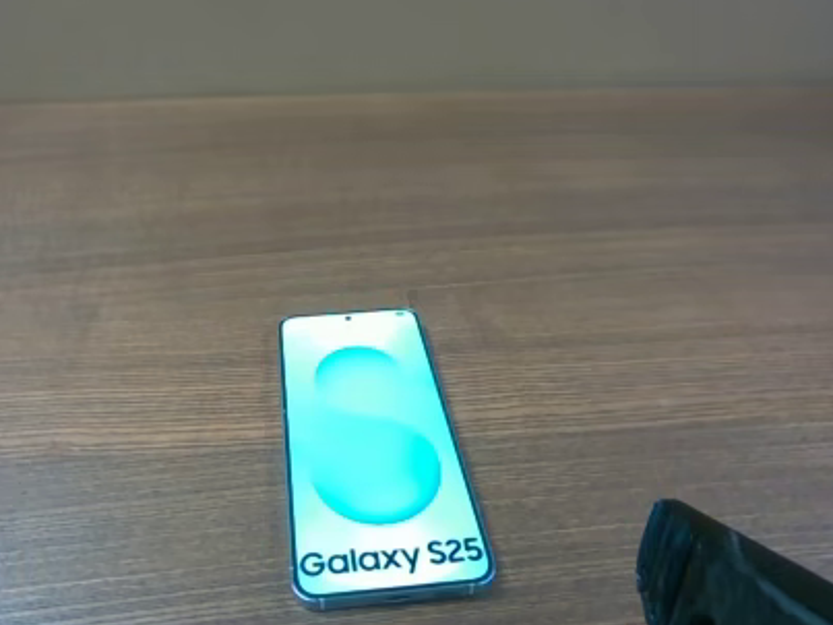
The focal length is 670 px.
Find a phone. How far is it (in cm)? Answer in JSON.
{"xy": [389, 532], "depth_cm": 23.7}
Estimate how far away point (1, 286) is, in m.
0.362
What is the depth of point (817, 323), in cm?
33.9
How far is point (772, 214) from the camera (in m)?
0.421
